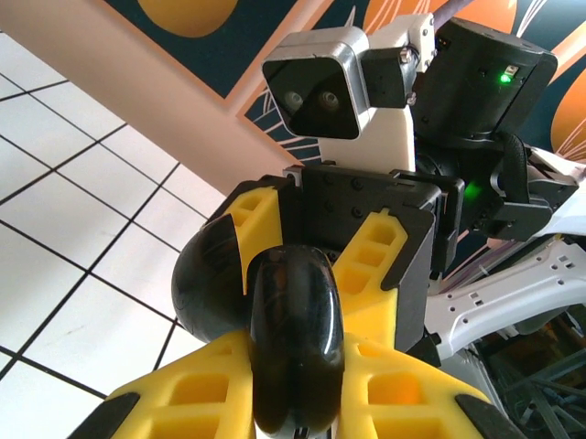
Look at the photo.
**Could you check which is nearer to the camera, pixel (503,274) or the case @ (294,321)? Reply in plain English.**
Should be the case @ (294,321).

**Could you check which is nearer to the camera, pixel (560,294) or pixel (169,211)? Reply in plain English.**
Should be pixel (560,294).

**Could you check which is nearer to the camera, pixel (153,337) or pixel (256,331)? Reply in plain English.**
Should be pixel (256,331).

**what depth is pixel (315,278) at
Roughly is fine. Reply in plain English.**
The camera is 8 centimeters from pixel (315,278).

